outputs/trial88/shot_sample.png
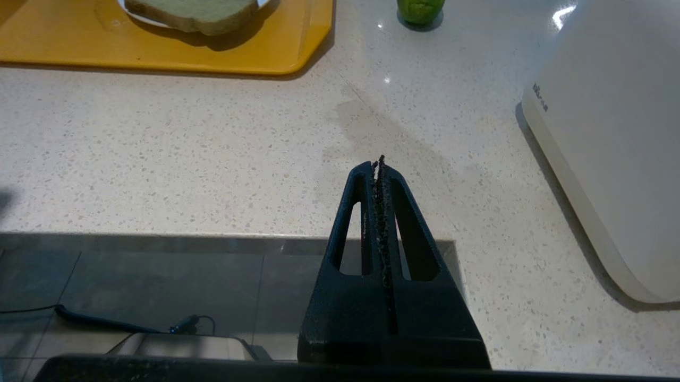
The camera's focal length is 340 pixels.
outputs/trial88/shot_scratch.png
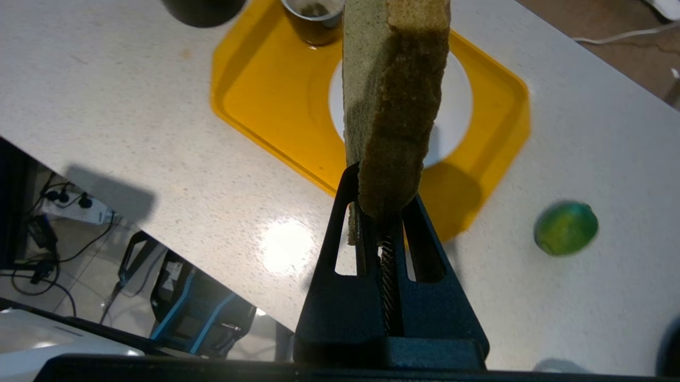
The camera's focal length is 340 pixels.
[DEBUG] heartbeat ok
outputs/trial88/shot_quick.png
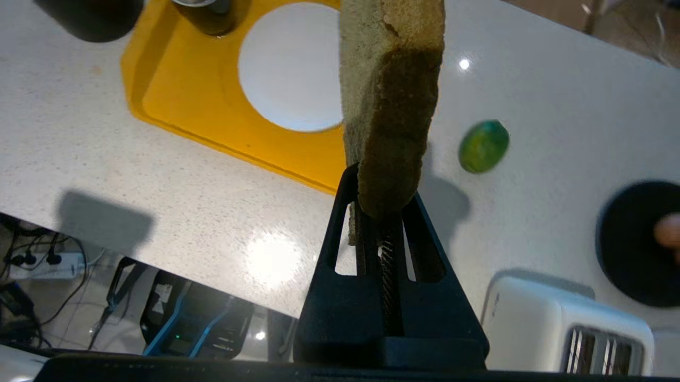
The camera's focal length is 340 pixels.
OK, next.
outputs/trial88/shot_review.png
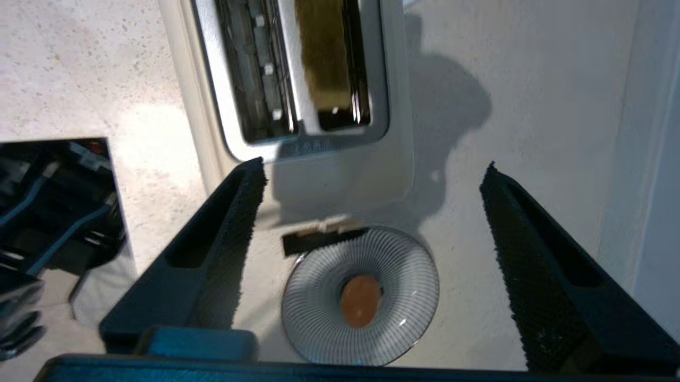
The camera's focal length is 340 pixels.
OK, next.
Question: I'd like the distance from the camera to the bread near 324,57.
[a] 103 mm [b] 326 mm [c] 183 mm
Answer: [c] 183 mm

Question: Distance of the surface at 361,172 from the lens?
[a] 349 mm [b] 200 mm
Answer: [b] 200 mm

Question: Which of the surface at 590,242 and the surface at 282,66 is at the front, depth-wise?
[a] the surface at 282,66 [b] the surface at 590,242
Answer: [a] the surface at 282,66

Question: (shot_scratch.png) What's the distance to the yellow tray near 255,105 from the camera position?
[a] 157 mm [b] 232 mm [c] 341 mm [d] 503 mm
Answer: [d] 503 mm

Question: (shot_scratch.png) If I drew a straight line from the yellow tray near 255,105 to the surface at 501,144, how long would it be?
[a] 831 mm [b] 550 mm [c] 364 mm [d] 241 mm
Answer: [c] 364 mm

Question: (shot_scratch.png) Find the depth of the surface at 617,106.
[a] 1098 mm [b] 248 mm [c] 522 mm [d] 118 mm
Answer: [c] 522 mm

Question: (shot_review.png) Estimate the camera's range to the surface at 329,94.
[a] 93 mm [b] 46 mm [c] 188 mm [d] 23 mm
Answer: [c] 188 mm

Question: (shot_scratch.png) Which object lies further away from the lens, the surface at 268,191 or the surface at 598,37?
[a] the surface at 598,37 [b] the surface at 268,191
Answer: [a] the surface at 598,37

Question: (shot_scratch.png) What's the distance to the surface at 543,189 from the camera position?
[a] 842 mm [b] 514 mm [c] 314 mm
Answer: [b] 514 mm

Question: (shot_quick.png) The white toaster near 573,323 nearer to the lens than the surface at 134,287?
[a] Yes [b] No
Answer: [a] Yes

